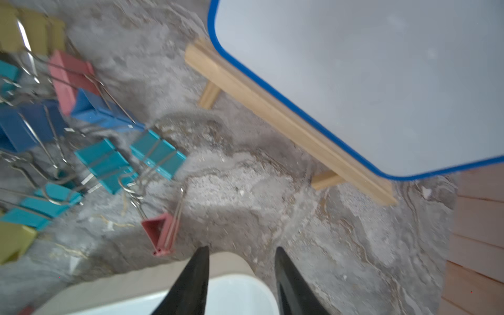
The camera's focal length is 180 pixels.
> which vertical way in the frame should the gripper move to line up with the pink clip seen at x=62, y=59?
up
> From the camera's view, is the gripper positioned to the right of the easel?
yes
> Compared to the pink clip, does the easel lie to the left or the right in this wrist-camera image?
right
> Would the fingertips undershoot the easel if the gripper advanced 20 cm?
no
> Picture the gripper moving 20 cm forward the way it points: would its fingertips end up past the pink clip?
yes
